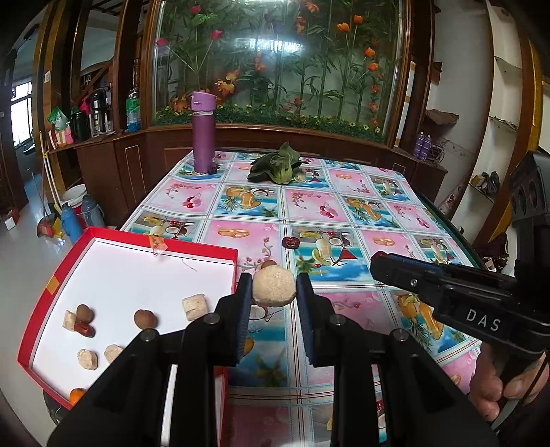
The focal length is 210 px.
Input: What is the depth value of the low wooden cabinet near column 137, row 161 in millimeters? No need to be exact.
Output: From the lens, the low wooden cabinet near column 137, row 161 is about 1225 mm away.
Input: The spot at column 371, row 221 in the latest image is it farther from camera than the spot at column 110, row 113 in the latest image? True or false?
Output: False.
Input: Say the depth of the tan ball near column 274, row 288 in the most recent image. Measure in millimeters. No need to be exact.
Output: The tan ball near column 274, row 288 in the most recent image sits 112 mm from the camera.
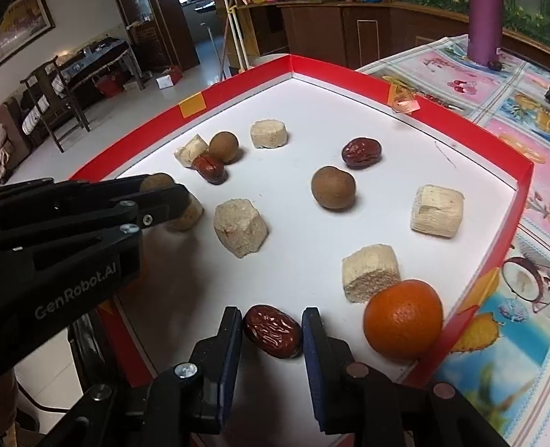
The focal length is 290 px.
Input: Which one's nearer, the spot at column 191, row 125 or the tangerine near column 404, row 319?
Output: Between the spot at column 191, row 125 and the tangerine near column 404, row 319, the lens is nearest to the tangerine near column 404, row 319.
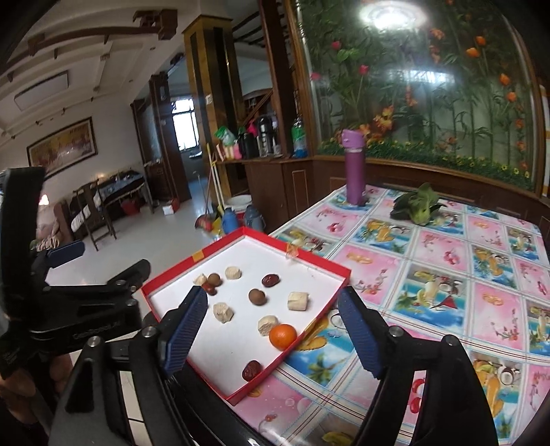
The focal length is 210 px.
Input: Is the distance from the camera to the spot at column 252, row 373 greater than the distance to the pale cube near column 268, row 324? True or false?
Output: False.
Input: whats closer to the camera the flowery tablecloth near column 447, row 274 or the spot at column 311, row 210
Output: When the flowery tablecloth near column 447, row 274 and the spot at column 311, row 210 are compared by distance to the camera, the closer is the flowery tablecloth near column 447, row 274.
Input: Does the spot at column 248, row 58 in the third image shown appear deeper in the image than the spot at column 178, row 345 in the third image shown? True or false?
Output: True.
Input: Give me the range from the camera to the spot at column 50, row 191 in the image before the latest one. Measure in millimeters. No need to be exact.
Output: The distance between the camera and the spot at column 50, row 191 in the image before the latest one comes out to 117 mm.
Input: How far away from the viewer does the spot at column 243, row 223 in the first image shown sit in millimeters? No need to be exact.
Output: From the look of it, the spot at column 243, row 223 in the first image shown is 382 mm from the camera.
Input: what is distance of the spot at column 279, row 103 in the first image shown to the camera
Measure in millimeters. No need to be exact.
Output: Looking through the camera, the spot at column 279, row 103 in the first image shown is about 1245 mm away.
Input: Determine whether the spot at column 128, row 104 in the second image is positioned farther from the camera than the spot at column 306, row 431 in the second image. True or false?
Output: True.
